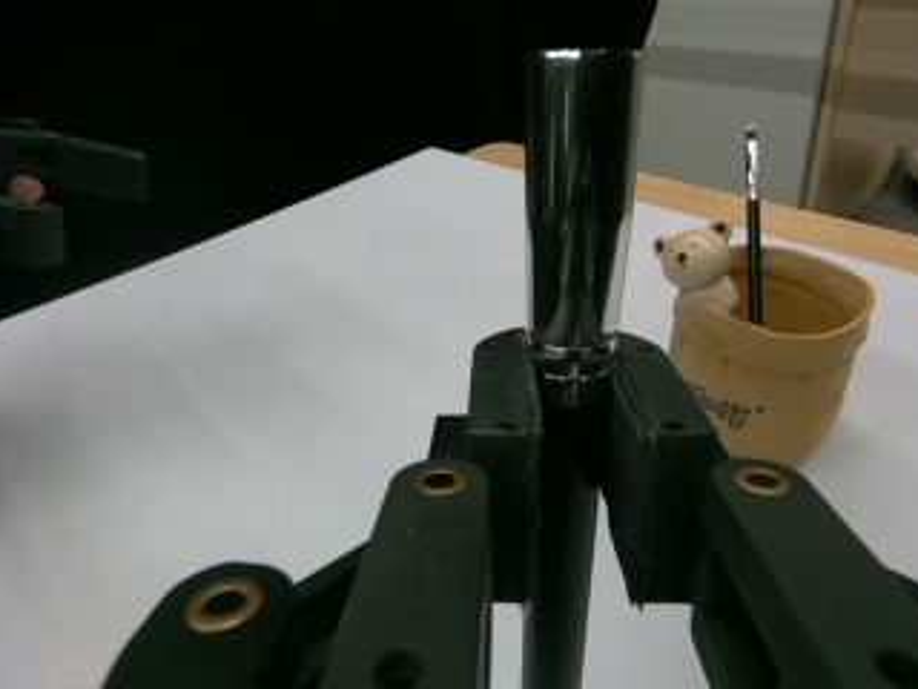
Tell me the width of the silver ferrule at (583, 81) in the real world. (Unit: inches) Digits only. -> 0.5
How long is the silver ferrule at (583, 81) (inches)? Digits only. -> 1.7
